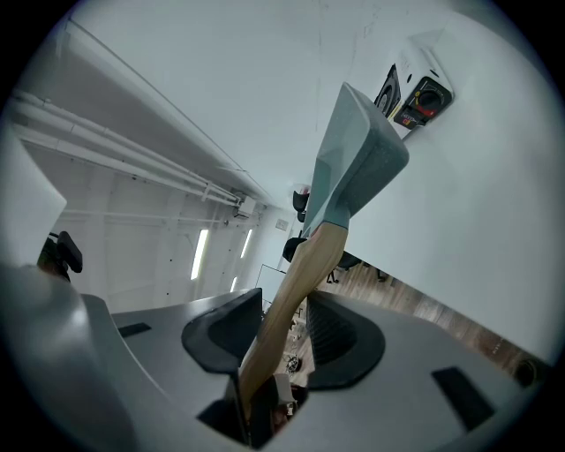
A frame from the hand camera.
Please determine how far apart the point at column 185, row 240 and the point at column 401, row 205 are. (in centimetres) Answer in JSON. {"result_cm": 400}
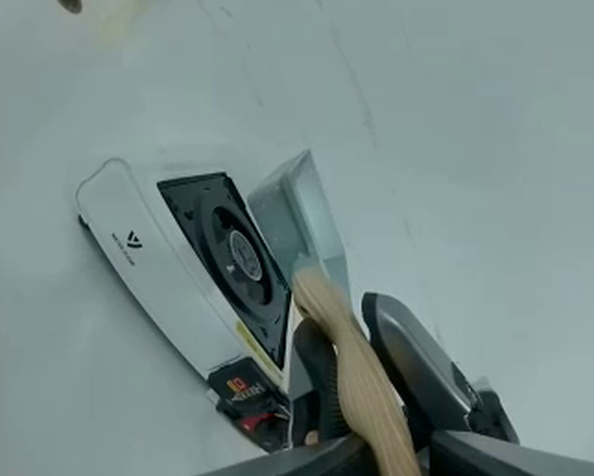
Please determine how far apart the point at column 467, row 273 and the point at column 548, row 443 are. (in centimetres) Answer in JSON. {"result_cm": 106}
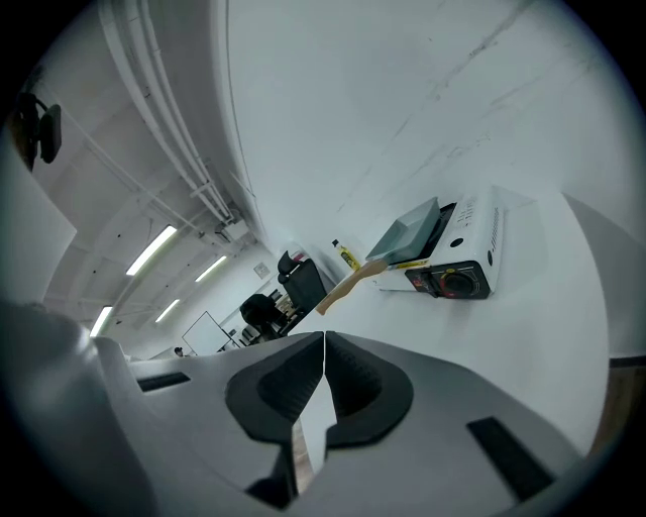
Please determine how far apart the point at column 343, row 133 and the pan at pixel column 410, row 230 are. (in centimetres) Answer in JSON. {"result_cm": 38}
